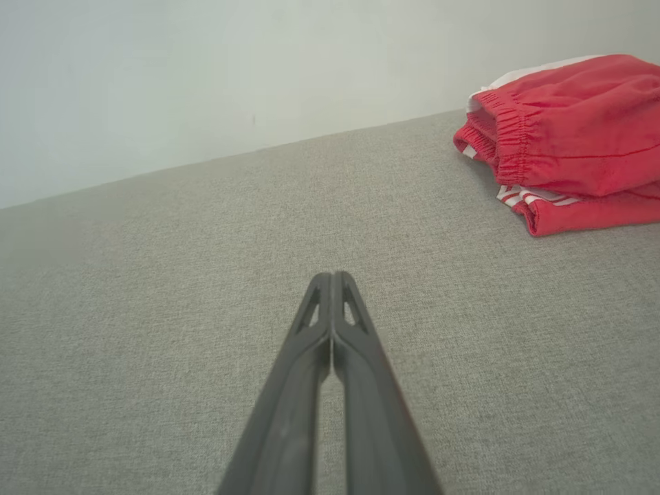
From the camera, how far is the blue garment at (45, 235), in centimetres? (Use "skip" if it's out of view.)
skip
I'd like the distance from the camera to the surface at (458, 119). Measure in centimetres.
41.1
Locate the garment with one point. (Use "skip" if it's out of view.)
(612, 138)
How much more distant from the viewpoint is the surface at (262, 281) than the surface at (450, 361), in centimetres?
6.7
